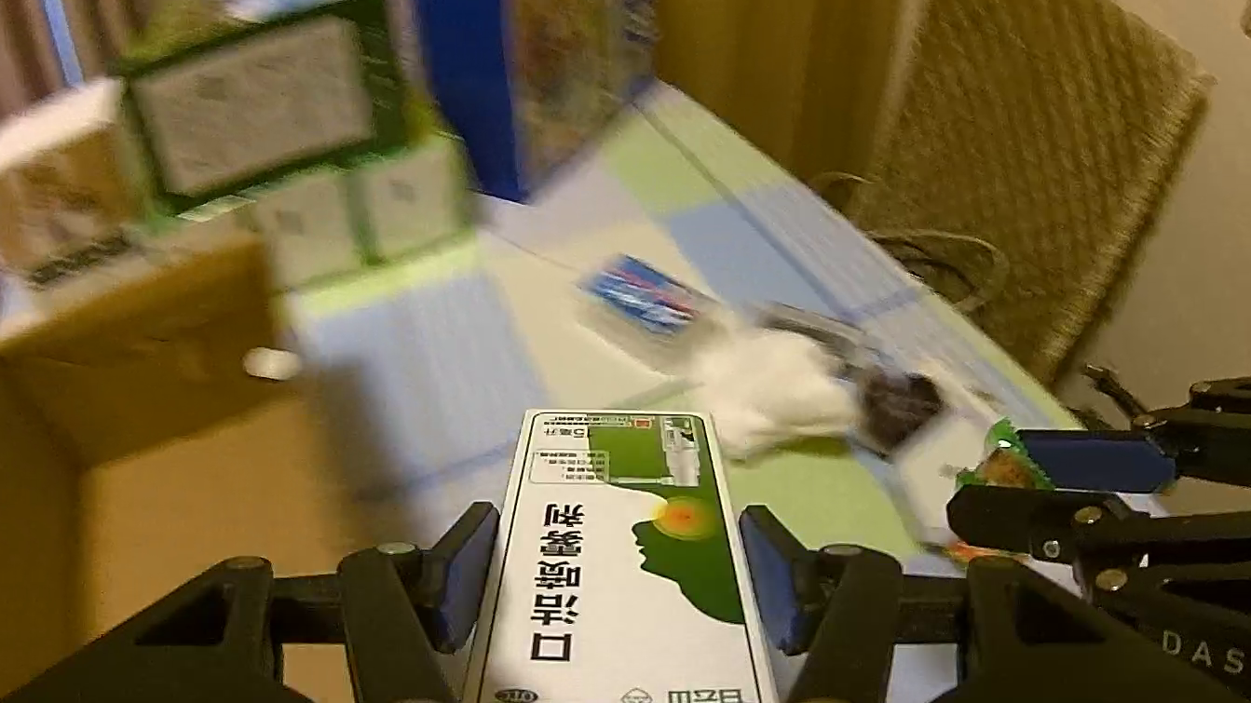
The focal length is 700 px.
direct distance the white cloth at 768,386–the brown cardboard box at 115,454: 43.4 cm.
true width of the white cloth: 8.4 cm.
the brown cardboard box at 115,454 range from camera: 38.3 cm.
